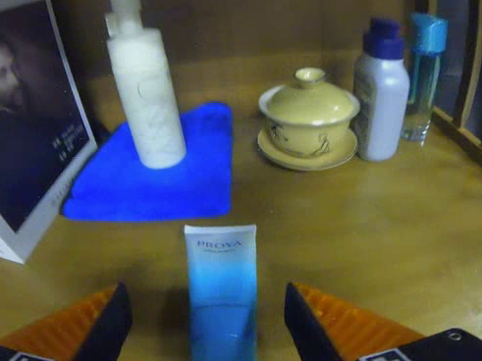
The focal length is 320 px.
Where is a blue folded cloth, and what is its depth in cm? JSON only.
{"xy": [156, 178], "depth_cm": 24.8}
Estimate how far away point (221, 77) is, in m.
0.334
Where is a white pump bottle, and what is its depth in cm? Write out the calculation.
Position in the image: (145, 84)
Edge pixels: (114, 77), (168, 65)
Apparent size = √((168 - 114)² + (77 - 65)²) = 55 px
Real size ≈ 4.0 cm
Depth = focal length · real size / apparent size = 320 · 4.0 / 55 = 23.3 cm
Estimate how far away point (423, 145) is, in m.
0.266
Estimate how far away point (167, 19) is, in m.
0.290
